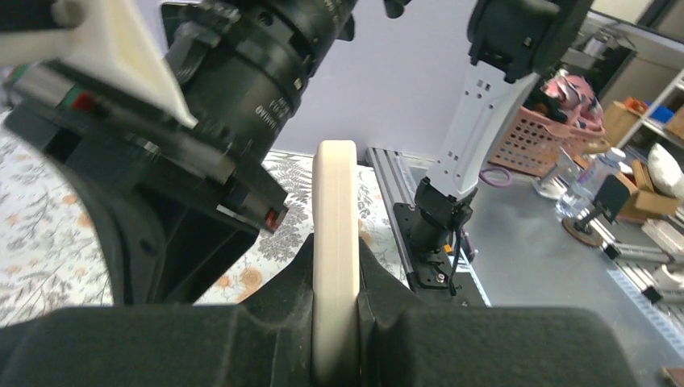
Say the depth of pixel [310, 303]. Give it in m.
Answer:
About 0.082 m
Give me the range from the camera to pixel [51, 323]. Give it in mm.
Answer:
About 33 mm
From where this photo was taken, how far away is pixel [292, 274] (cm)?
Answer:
About 9.7 cm
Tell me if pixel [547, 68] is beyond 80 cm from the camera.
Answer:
No
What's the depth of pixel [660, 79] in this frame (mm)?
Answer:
About 3789 mm
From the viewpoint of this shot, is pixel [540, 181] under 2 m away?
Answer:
Yes
